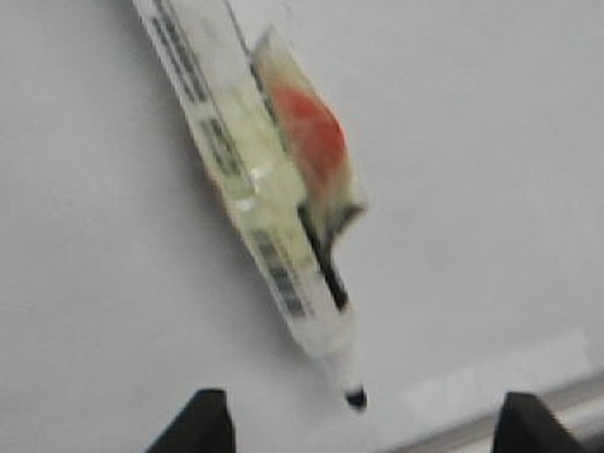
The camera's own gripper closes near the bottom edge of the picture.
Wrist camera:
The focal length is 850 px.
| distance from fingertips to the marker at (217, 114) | 6.8 cm. |
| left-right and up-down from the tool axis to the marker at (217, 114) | 2.5 cm to the left, 3.4 cm up. |
